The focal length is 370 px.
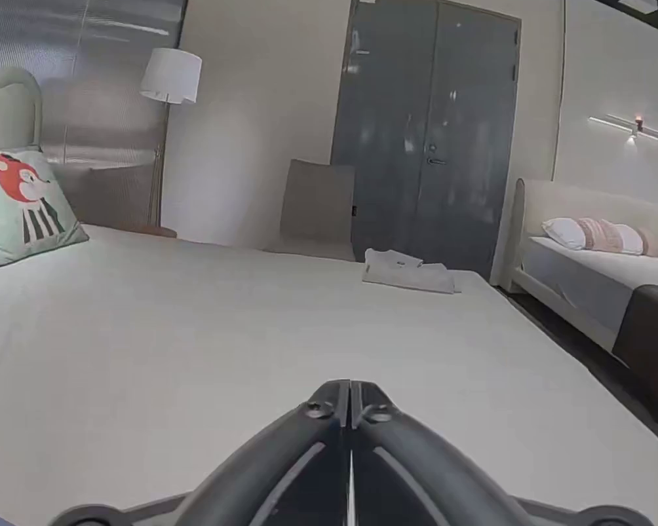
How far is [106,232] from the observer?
1298 millimetres

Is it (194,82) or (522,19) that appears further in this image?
(522,19)

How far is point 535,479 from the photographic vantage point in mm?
377

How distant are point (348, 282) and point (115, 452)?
0.81 meters

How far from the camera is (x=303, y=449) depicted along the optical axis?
8.1 centimetres

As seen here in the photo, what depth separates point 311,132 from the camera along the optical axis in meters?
2.73

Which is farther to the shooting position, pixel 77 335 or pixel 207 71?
pixel 207 71

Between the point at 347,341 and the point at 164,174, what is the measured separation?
2.60m

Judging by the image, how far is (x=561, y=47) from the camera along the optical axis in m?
2.45

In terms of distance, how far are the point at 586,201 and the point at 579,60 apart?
128.5 centimetres

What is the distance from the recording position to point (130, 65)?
2.04 metres

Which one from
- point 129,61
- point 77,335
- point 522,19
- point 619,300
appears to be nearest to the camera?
point 77,335

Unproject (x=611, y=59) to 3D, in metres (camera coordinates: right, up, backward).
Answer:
(2.594, 1.831, -2.405)

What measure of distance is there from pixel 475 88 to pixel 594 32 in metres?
1.43

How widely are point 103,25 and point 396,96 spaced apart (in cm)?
213.5

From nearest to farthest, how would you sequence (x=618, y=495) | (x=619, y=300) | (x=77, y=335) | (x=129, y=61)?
(x=618, y=495) → (x=77, y=335) → (x=619, y=300) → (x=129, y=61)

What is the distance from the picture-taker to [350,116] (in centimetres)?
269.6

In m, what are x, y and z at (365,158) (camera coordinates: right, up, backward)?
(0.276, 0.800, -2.779)

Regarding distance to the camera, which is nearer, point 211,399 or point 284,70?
point 211,399

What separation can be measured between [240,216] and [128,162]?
95.9 centimetres

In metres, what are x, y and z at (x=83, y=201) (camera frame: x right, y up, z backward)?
(-1.456, 0.322, -1.888)

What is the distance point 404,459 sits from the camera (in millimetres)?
76

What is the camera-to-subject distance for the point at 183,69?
1946 mm
